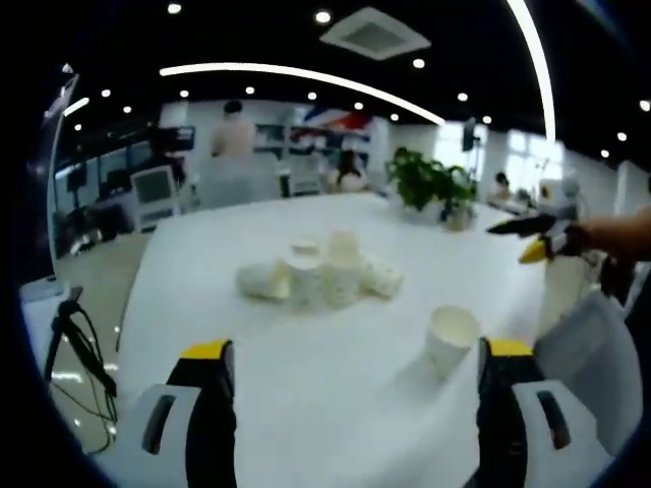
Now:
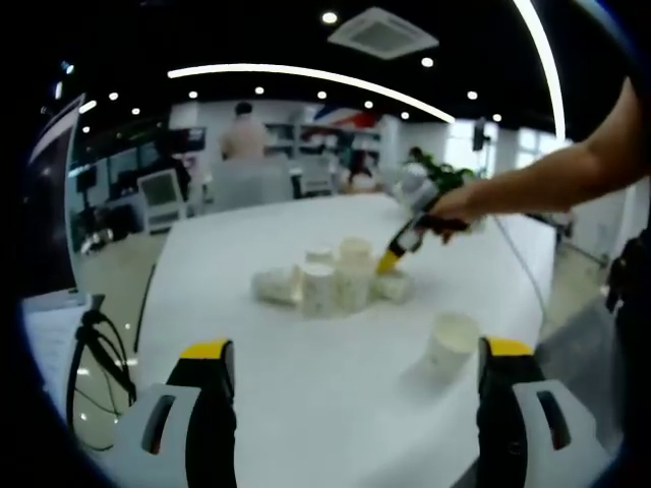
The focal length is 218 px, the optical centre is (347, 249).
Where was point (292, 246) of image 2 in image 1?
[279, 243]
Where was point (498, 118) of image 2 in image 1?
[488, 120]
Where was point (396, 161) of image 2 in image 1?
[385, 162]
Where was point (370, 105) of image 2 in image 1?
[360, 106]
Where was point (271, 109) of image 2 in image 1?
[261, 109]
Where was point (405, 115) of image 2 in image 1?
[395, 117]
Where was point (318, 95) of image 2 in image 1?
[309, 95]
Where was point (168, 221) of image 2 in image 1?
[159, 218]
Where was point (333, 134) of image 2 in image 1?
[322, 135]
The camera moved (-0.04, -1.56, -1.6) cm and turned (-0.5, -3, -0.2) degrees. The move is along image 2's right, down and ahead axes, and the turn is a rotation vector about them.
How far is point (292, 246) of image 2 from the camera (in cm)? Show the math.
Match in image 1: (279, 243)
Lens distortion: small
Corrected for the turn = (279, 243) rotated by (0.5, 3, 0.2) degrees = (291, 241)
Parallax in y = 241 − 246 = -5 px, too small to triangulate
Depth by eye ≈ 62.4 cm
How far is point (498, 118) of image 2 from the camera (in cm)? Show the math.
Match in image 1: (488, 120)
Lens distortion: too large to triangulate
Depth by eye ≈ 359.8 cm
